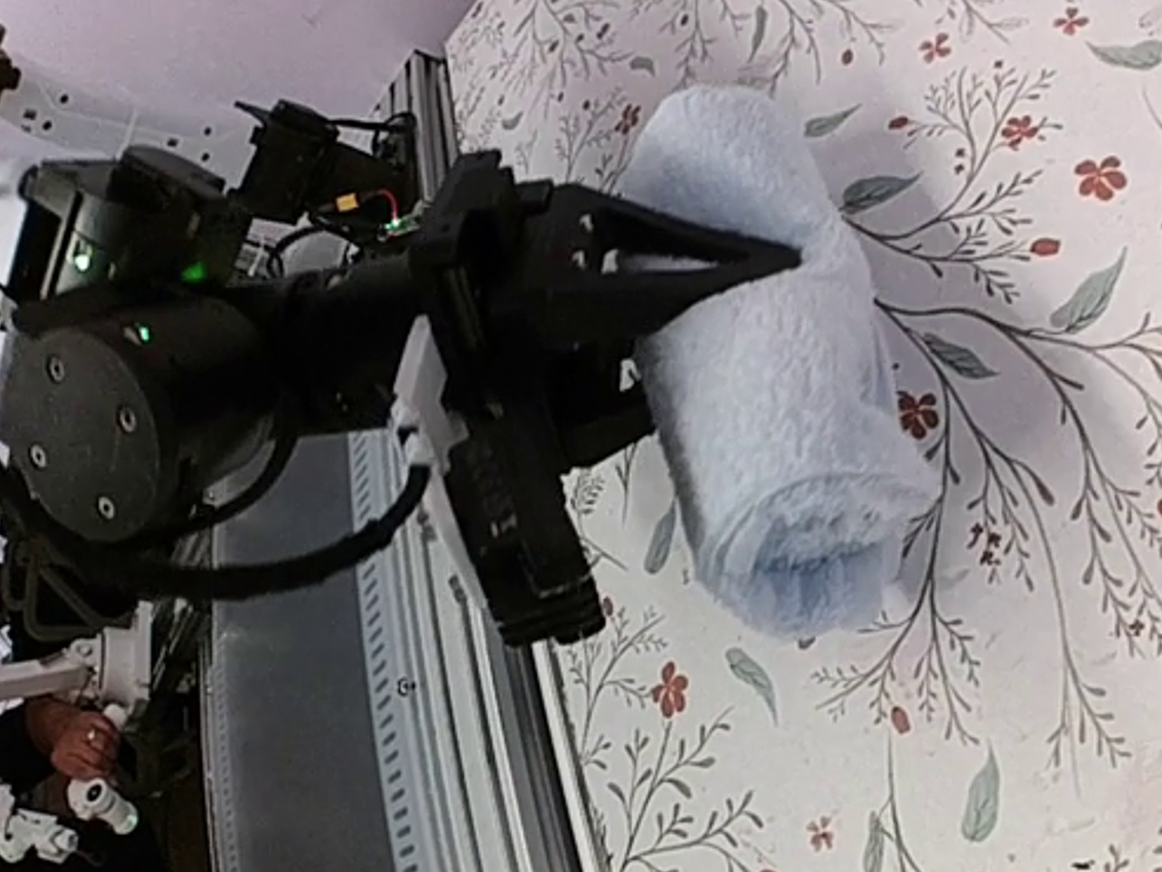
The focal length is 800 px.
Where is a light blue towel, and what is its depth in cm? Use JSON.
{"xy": [802, 481], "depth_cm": 16.9}
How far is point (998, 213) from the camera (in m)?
0.22
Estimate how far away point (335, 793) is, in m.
0.48
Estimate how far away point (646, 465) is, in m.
0.32
